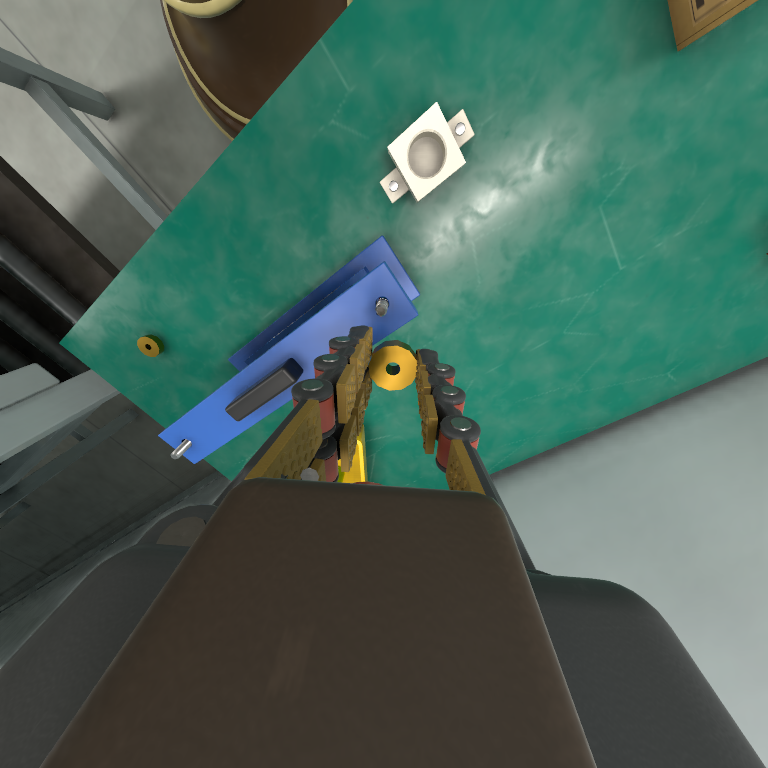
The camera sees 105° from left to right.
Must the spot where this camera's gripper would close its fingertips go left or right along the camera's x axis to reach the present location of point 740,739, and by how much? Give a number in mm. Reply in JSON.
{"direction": "right", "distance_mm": 33}

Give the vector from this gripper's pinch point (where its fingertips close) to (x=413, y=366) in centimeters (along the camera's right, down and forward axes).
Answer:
(1.3, -0.5, 0.5)

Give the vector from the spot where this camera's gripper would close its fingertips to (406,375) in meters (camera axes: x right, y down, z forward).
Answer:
(0.009, 0.000, 0.008)

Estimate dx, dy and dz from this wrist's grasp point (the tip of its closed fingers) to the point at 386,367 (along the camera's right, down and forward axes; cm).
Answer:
(-0.3, -0.5, 1.1)

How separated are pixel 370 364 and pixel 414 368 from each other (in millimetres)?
26

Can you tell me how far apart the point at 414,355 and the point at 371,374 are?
0.093ft

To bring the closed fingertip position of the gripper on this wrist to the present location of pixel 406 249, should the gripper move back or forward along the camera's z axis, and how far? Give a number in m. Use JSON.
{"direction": "forward", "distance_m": 0.169}

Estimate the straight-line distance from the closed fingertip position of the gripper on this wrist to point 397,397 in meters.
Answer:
0.266

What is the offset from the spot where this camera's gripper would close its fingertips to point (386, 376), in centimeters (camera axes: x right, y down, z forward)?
(-0.3, 0.1, 0.9)

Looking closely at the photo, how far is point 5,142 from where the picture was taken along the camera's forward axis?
980mm

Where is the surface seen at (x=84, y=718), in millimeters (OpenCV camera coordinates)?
(-17, 19, 17)

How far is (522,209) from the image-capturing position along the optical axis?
31.3 centimetres

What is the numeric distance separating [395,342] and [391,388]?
2.9 cm

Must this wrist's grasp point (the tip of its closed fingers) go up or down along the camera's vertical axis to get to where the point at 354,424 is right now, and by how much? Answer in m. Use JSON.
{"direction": "down", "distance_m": 0.024}

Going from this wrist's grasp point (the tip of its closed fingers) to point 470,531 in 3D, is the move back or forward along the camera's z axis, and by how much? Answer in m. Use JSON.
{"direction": "back", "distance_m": 0.141}

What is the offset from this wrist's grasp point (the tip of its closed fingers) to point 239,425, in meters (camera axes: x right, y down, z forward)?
(-0.139, 0.044, 0.102)

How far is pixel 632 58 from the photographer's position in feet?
0.840

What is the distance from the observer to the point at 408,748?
0.63 inches

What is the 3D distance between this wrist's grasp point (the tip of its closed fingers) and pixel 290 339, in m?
0.102

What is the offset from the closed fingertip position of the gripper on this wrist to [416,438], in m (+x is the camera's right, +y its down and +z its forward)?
(0.047, 0.093, 0.298)
